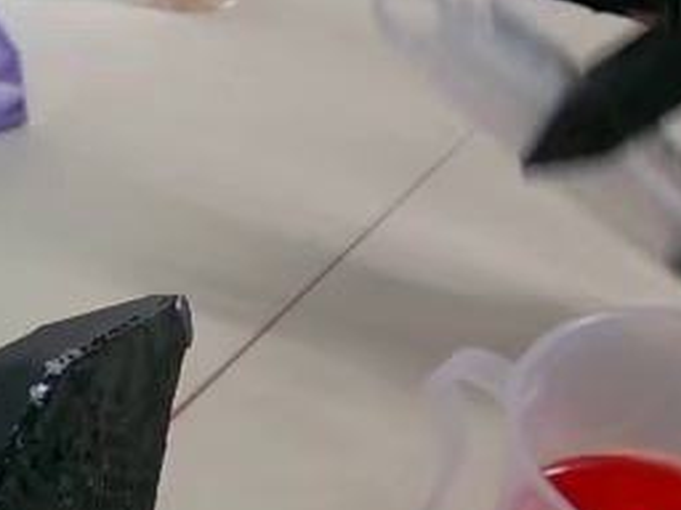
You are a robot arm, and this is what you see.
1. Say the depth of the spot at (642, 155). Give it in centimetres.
33.9 centimetres
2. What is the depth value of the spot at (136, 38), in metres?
0.641 metres
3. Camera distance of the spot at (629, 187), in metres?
0.351 metres
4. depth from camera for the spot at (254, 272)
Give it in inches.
17.6 inches
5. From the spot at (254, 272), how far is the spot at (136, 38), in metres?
0.253 metres
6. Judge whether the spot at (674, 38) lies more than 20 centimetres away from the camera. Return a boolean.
true
